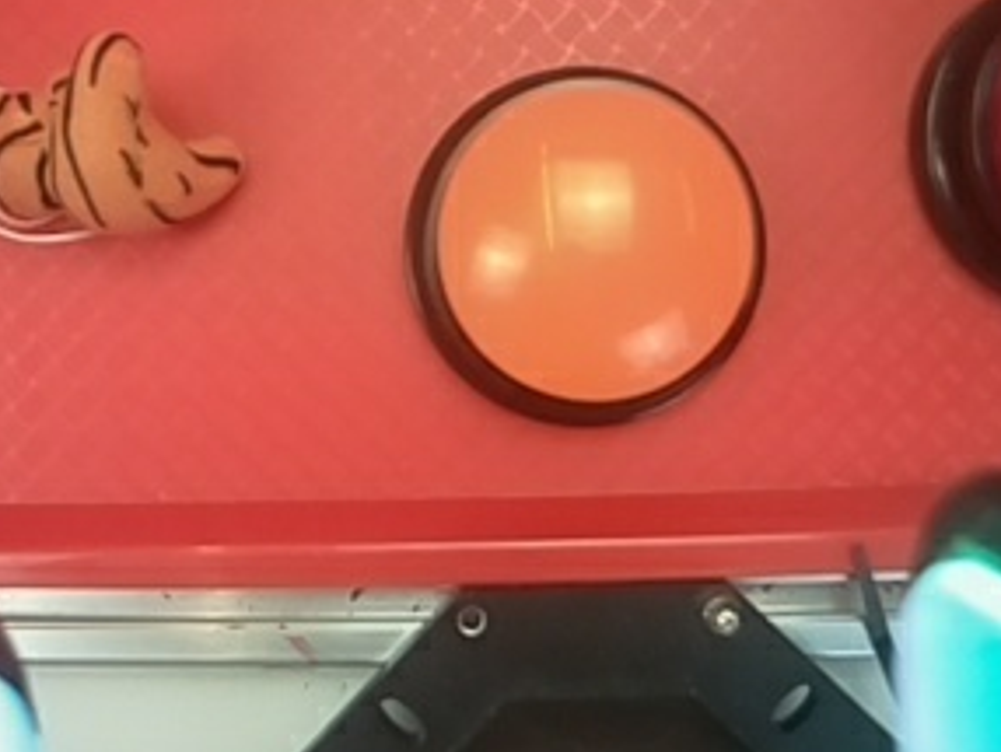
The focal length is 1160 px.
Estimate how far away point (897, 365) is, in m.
0.294
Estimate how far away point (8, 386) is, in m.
0.289
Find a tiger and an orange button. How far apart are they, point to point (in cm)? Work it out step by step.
Tiger: at (106, 145), depth ≈ 24.9 cm
Orange button: at (589, 246), depth ≈ 25.8 cm
Offset across the image ≈ 10.7 cm
Depth offset = 25.8 - 24.9 = 0.9 cm
Straight-line distance = √(offset across the image² + depth offset²) = √(10.7² + 0.9²) = 10.7 cm
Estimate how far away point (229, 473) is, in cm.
28.9
